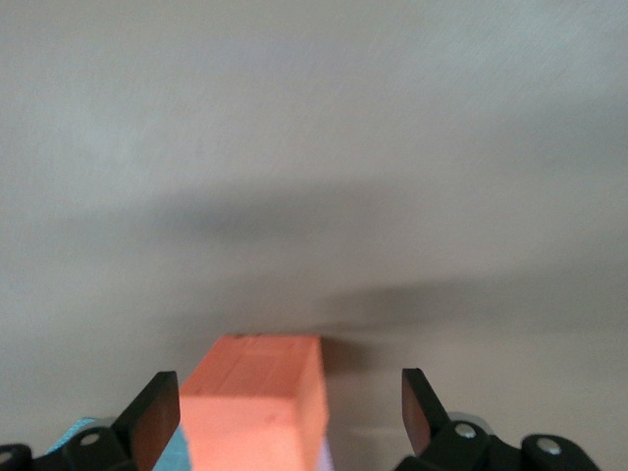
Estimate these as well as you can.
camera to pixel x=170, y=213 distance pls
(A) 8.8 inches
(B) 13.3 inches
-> (A)
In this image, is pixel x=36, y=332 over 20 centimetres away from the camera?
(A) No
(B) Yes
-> (B)
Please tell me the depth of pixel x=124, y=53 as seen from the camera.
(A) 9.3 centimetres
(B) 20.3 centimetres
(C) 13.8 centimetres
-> (B)
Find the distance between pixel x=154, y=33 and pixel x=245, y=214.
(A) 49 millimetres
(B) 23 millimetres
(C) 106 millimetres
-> (C)
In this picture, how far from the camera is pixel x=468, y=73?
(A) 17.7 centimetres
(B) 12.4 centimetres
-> (A)
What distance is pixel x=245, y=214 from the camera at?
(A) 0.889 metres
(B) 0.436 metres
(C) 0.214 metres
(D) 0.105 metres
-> (C)
